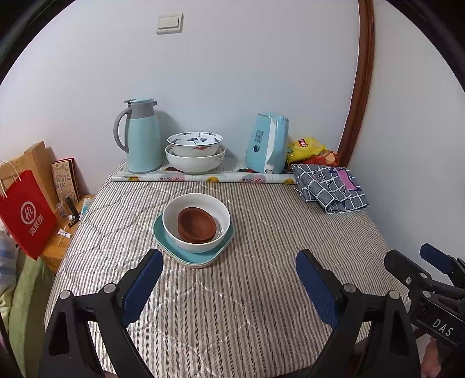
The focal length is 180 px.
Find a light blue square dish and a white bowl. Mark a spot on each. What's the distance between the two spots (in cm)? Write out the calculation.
Light blue square dish: at (194, 260), depth ≈ 29.7 cm
White bowl: at (214, 206), depth ≈ 35.0 cm
Offset across the image ≈ 9.8 cm
Depth offset = 35.0 - 29.7 = 5.3 cm
Straight-line distance = sqrt(offset across the image^2 + depth offset^2) = sqrt(9.8^2 + 5.3^2) = 11.1 cm
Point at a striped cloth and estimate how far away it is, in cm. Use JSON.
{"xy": [243, 315], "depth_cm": 24.9}
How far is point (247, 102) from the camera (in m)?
0.58
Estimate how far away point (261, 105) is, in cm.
59.3
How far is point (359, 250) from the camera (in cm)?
37.3
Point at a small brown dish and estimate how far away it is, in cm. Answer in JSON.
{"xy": [196, 225], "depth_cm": 32.2}
